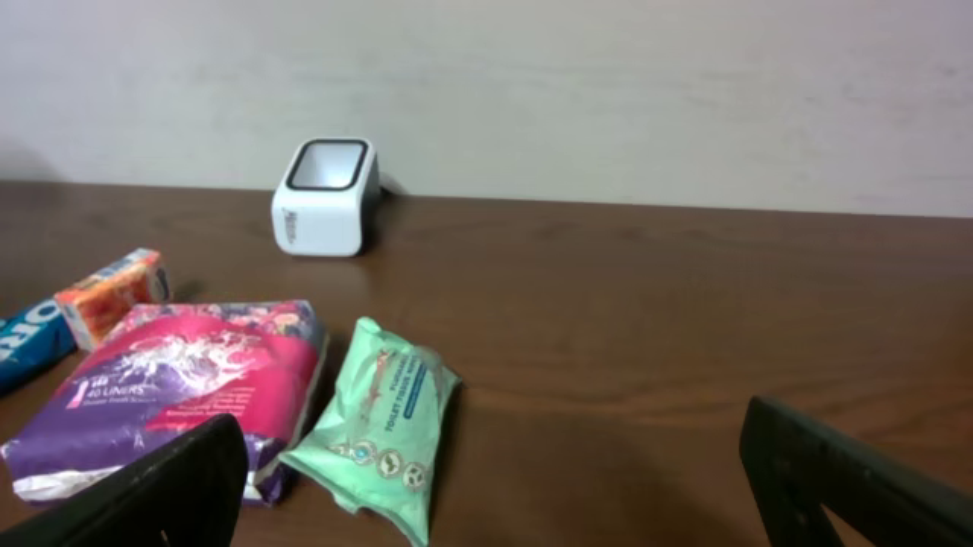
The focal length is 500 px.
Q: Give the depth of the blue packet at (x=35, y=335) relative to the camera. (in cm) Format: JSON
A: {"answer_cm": 34.8}
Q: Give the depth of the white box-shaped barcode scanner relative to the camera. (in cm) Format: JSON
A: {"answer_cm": 46.4}
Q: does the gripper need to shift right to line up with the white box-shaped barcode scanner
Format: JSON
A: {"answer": false}
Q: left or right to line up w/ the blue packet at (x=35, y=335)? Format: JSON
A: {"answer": "left"}
